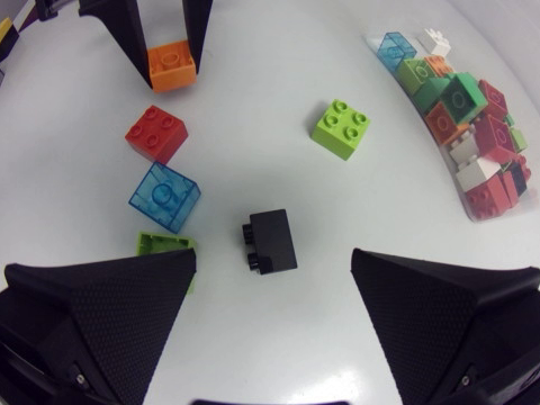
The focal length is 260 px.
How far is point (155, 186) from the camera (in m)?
0.14
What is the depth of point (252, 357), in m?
0.13
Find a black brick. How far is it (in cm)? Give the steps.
Position in the image: (270, 241)
Opposite edges: (263, 211), (273, 272)
Size in pixels = sqrt((273 - 263)^2 + (272 - 211)^2) = 62 px
True size: about 3.1 cm
Distance = focal length * true size / size in pixels = 260 * 3.1 / 62 = 13.0 cm
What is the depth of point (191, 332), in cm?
13.2
